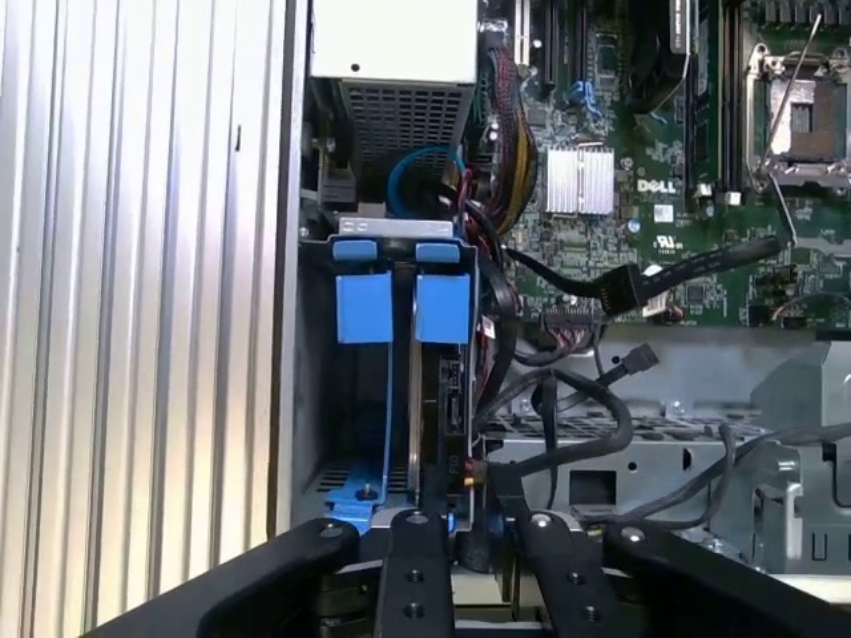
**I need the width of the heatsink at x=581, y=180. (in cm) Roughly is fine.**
Probably around 4 centimeters.

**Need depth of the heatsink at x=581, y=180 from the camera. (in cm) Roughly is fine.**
That's 34 centimeters.

